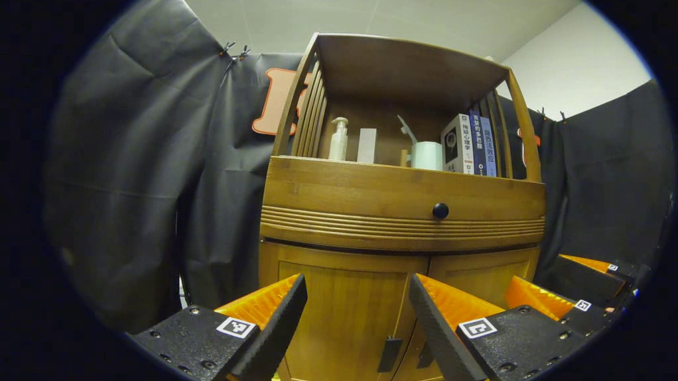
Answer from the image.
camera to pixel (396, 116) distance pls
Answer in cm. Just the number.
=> 66.9
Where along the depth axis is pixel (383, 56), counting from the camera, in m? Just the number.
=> 0.470
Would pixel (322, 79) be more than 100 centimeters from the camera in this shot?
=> No
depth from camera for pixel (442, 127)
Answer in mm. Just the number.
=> 653
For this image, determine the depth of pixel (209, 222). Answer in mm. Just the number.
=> 580
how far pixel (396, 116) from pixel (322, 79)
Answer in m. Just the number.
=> 0.289
